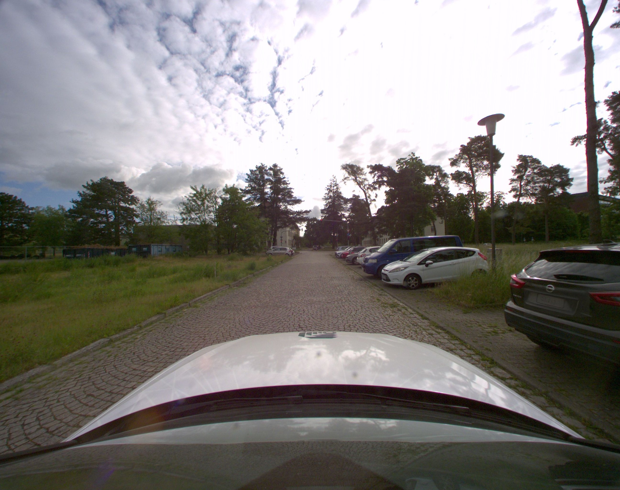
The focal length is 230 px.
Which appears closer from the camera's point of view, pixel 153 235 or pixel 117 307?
pixel 117 307

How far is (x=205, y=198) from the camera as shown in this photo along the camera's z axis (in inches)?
1287

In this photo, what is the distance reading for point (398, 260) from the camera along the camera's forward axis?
9.78 meters

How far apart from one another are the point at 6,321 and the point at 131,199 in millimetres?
72111

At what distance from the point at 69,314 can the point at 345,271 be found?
11.5m

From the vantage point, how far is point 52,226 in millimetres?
56055

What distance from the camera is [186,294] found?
7301 millimetres

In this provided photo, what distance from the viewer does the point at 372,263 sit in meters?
10.9

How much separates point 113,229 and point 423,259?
2549 inches

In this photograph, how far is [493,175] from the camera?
22.9ft

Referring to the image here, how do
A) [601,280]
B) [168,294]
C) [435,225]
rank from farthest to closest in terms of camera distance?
[435,225]
[168,294]
[601,280]

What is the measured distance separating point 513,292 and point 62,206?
277ft

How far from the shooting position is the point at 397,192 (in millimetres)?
34444

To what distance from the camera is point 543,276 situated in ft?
9.81

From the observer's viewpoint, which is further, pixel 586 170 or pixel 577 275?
pixel 586 170

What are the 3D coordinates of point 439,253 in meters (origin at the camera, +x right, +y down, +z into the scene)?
(5.13, 0.42, 9.52)

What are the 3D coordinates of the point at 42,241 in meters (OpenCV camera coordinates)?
(-64.89, -0.50, 55.37)

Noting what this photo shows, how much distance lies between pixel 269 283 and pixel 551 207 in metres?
61.2

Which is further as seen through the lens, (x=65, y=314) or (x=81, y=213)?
(x=81, y=213)

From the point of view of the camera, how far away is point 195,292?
25.1ft

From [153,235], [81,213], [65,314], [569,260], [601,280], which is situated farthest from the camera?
[153,235]

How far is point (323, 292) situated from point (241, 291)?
3.05 metres

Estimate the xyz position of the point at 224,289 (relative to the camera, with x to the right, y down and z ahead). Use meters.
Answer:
(-3.51, 1.76, 9.02)
